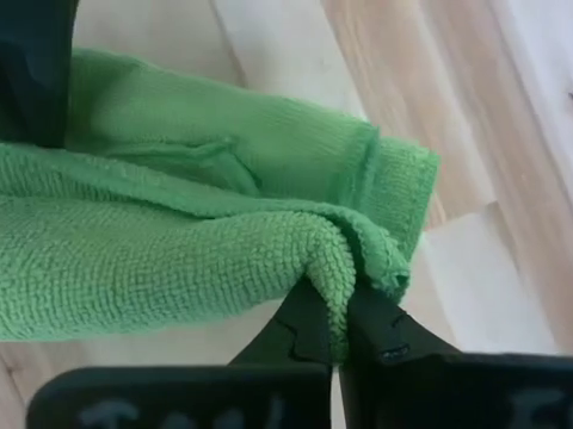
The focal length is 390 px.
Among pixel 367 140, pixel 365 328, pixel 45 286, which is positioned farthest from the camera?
pixel 367 140

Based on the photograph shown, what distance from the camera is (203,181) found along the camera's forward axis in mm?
132

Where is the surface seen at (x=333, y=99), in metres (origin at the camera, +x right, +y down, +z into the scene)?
(0.021, -0.050, 0.169)

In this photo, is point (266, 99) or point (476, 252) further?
point (476, 252)

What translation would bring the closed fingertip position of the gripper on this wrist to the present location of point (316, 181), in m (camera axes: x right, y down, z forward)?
(0.001, -0.030, 0.021)

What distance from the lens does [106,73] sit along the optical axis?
0.137m

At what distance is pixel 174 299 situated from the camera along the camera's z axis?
0.105m

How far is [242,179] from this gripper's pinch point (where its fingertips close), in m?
0.046

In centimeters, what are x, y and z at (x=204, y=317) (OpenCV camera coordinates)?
(-2.3, 2.9, 11.0)

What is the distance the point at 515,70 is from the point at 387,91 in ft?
0.219

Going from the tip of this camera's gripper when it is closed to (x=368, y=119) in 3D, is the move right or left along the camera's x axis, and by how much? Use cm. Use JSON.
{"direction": "right", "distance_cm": 2.6}

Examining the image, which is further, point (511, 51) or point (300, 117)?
point (511, 51)

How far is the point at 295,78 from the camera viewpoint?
167 mm

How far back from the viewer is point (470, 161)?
17.7 centimetres

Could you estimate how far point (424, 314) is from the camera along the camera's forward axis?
167 mm

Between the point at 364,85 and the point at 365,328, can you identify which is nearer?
the point at 365,328

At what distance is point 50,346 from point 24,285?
0.051 m

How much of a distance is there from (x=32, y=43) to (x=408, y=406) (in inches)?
4.77

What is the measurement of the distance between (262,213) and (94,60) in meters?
0.086

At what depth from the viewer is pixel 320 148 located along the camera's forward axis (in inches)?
5.15

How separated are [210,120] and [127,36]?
6.0 cm

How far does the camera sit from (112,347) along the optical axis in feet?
0.476

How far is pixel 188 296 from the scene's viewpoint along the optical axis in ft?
0.342

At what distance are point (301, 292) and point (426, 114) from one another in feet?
0.407

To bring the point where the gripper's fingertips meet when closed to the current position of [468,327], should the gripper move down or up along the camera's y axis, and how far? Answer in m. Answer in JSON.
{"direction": "down", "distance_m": 0.030}

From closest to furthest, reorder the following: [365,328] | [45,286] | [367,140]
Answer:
[365,328], [45,286], [367,140]

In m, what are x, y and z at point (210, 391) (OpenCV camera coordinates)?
(-0.007, 0.016, 0.035)
